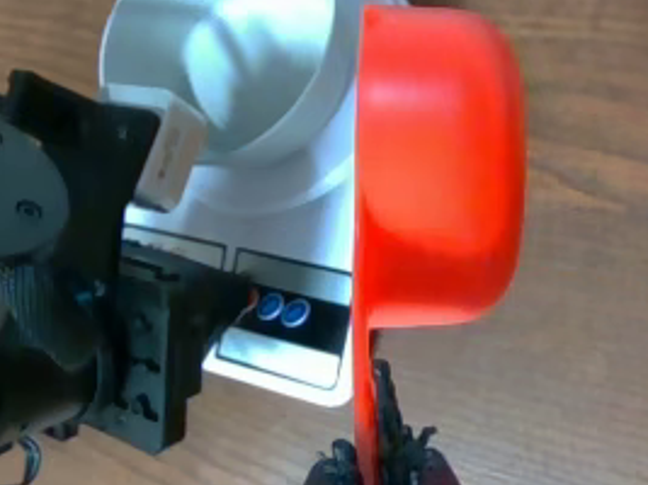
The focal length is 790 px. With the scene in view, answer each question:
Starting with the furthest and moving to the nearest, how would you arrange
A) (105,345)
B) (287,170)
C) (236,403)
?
(236,403) > (287,170) > (105,345)

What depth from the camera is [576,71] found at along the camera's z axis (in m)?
0.361

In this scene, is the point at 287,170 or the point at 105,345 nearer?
the point at 105,345

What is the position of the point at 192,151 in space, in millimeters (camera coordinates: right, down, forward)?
(-50, -36, 309)

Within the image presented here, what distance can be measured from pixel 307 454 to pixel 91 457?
12.8cm

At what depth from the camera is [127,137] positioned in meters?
0.287

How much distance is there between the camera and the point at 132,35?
379 mm

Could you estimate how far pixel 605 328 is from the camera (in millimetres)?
332

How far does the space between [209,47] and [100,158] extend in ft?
0.441

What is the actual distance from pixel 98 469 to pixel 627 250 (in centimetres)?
29.0

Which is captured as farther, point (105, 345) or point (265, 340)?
point (265, 340)

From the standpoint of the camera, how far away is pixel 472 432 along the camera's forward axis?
346mm

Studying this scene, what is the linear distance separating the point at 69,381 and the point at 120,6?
7.38 inches

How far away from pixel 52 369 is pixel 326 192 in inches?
6.16

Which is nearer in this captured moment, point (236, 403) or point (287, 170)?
point (287, 170)

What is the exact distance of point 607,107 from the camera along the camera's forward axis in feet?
1.152

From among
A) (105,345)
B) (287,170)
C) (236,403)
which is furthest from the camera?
(236,403)

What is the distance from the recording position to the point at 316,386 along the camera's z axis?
366 millimetres

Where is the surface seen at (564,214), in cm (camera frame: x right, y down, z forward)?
(10.8, -1.3, 34.9)

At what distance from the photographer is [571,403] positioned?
1.086 ft

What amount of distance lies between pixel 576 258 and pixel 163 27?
8.87 inches

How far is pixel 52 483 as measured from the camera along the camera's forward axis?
17.08 inches

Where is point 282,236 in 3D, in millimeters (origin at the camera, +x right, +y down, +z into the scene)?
(-19, -3, 382)
